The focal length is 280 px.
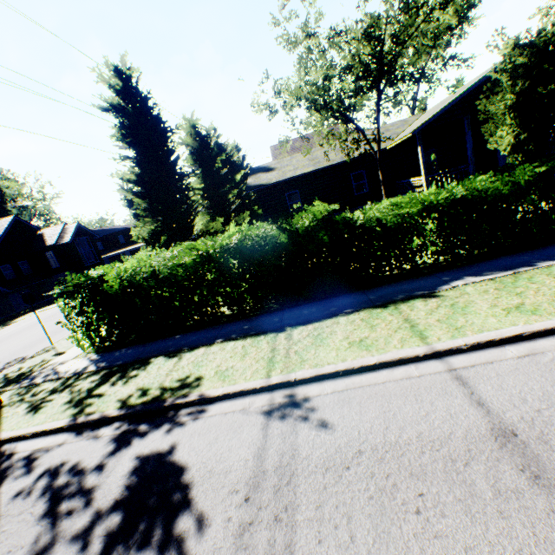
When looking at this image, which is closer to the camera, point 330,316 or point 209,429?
point 209,429

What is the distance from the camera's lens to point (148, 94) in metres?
12.4

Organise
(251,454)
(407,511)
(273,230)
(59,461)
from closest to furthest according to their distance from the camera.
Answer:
1. (407,511)
2. (251,454)
3. (59,461)
4. (273,230)

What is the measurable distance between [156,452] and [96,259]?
4089 cm

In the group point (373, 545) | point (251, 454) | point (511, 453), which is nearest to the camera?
point (373, 545)

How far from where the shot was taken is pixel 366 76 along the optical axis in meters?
9.38

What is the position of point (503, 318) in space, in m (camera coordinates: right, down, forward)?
(3.70, 0.67, 4.55)

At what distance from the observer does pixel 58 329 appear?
577 inches

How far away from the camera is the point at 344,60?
10.2 metres

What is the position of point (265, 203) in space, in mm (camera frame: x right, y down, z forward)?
(-906, -5740, 21484)

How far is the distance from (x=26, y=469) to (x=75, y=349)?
20.4 feet

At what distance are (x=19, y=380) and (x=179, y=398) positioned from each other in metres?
6.99

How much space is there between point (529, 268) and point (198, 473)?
737 centimetres

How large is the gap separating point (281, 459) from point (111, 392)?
4.49 metres

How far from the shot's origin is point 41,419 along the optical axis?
5734 mm

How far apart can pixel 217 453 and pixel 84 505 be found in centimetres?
174

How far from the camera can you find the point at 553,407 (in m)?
3.01

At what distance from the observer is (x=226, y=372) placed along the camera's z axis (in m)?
5.41

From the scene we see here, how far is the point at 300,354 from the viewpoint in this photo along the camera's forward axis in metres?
5.28

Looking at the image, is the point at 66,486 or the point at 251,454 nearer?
the point at 251,454

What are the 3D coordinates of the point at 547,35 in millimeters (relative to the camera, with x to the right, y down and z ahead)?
(8898, -7955, 9141)

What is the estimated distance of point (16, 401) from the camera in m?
6.93

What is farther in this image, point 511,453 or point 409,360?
point 409,360
